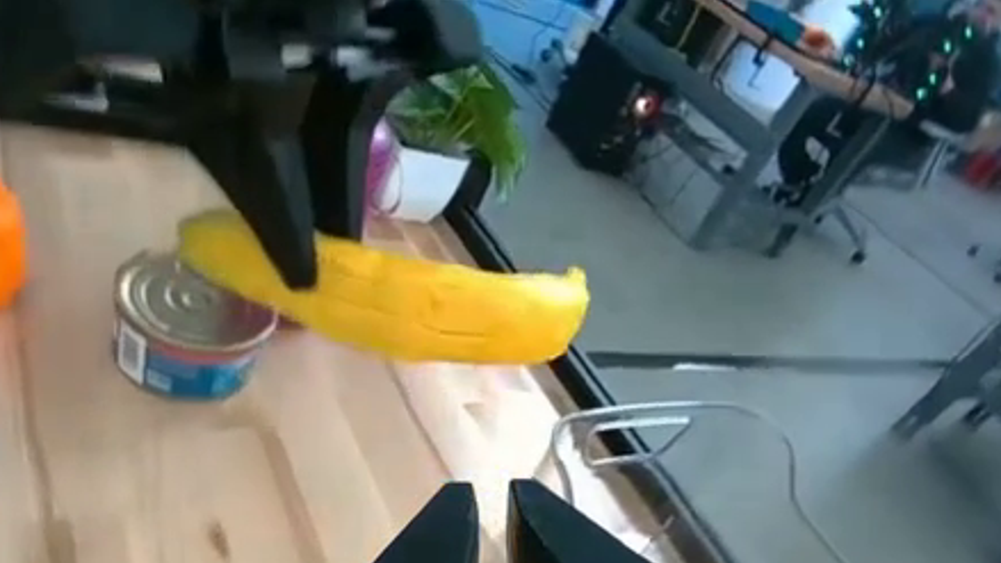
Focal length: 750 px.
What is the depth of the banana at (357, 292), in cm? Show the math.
True size: about 15.6 cm
Opposite edges: (184, 263), (578, 329)
Apparent size = sqrt((578 - 184)^2 + (329 - 263)^2) = 399 px
Depth = focal length * true size / apparent size = 750 * 15.6 / 399 = 29.3 cm
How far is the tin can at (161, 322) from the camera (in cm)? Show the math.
True size: about 7.7 cm
Opposite edges: (114, 296), (250, 371)
Apparent size = sqrt((250 - 114)^2 + (371 - 296)^2) = 155 px
Depth = focal length * true size / apparent size = 750 * 7.7 / 155 = 37.3 cm
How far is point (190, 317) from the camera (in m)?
0.387
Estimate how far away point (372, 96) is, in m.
0.270
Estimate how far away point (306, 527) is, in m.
0.371
